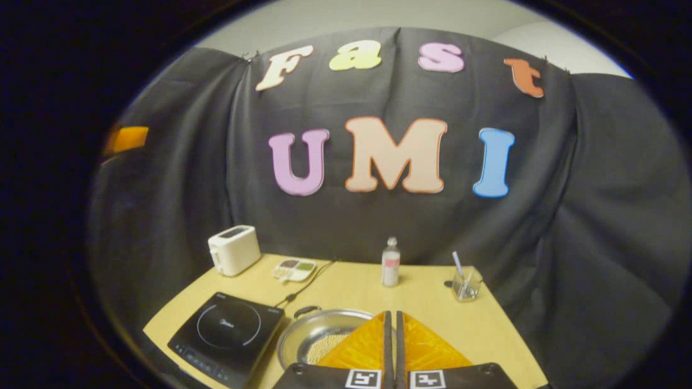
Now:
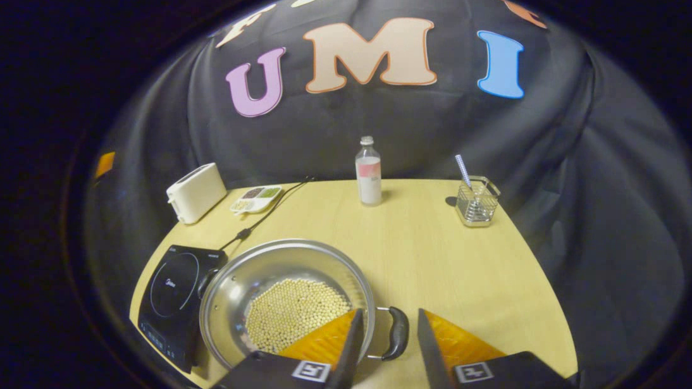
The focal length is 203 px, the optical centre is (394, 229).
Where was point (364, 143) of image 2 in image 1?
[389, 243]
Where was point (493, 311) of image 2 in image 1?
[477, 353]
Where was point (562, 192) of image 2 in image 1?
[539, 265]
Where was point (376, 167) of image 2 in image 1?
[397, 261]
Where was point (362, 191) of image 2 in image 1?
[385, 278]
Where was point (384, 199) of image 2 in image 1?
[399, 282]
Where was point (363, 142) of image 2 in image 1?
[389, 242]
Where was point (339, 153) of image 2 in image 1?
[364, 240]
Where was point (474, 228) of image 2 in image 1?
[464, 302]
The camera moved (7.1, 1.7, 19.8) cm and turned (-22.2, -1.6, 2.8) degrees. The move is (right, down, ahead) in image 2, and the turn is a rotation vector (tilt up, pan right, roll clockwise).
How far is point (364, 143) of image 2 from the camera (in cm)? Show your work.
In image 1: (389, 243)
Lens distortion: too large to triangulate
Estimated depth ≈ 43.1 cm
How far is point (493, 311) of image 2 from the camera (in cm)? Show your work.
In image 1: (477, 353)
Lens distortion: too large to triangulate
Estimated depth ≈ 27.5 cm
